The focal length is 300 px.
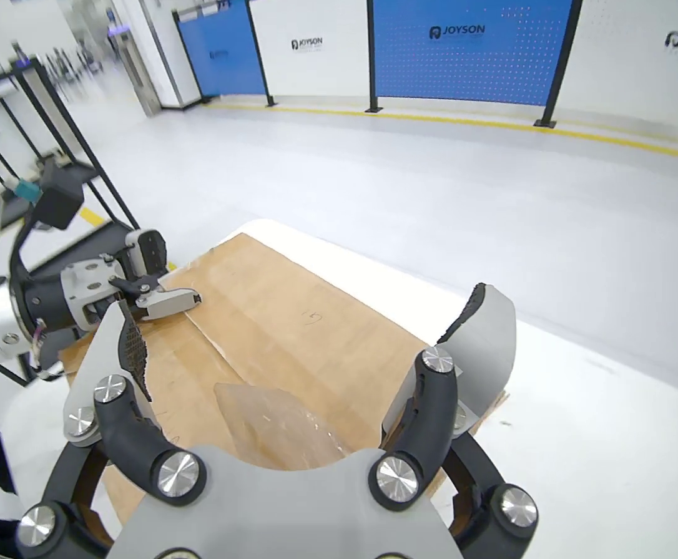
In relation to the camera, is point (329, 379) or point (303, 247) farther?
point (303, 247)

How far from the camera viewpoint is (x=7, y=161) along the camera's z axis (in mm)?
2710

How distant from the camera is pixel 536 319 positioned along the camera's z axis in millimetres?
1198

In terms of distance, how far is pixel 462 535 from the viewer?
6.6 centimetres

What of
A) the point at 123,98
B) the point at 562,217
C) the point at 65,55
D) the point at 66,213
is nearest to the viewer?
the point at 66,213

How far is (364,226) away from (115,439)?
165.8 cm

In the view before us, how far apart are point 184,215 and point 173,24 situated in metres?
3.214

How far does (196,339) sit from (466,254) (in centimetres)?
141.3

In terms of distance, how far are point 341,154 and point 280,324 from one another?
2298 mm

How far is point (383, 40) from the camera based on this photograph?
8.246 feet

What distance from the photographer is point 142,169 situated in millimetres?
2565

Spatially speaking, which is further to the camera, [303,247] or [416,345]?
[303,247]

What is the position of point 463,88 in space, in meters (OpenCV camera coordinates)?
(1.022, -1.583, 2.497)

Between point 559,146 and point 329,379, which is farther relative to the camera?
point 559,146

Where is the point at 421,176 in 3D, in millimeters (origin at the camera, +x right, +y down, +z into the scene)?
(512, -667, 1988)

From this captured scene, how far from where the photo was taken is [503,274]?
4.468 ft

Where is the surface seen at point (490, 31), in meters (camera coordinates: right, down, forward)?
(1.105, -1.805, 2.139)

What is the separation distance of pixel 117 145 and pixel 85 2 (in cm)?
188.8

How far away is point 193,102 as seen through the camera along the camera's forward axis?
3.810 metres

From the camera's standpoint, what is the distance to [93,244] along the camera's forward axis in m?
1.186

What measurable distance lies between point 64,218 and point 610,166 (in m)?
2.570

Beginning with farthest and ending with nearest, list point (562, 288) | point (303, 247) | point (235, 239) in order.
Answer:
point (562, 288) > point (303, 247) > point (235, 239)

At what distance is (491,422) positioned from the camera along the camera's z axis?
1.143 feet
